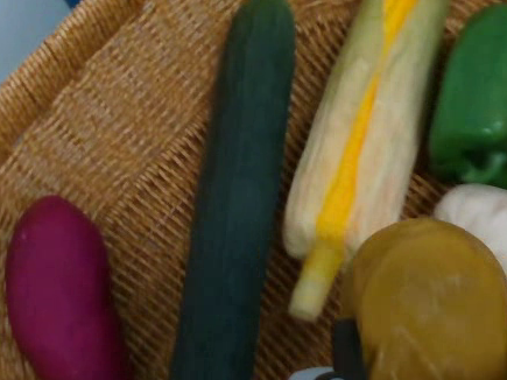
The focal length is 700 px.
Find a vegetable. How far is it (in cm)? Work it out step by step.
Location: (353, 173)
Edges: (309, 138), (412, 169)
Apparent span = √((412 - 309)² + (169 - 138)²) = 108 px
True span ≈ 5.0 cm
Distance = focal length · true span / apparent span = 700 · 5.0 / 108 = 32.4 cm
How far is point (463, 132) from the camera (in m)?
0.31
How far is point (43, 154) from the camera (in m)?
0.34
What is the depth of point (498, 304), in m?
0.18
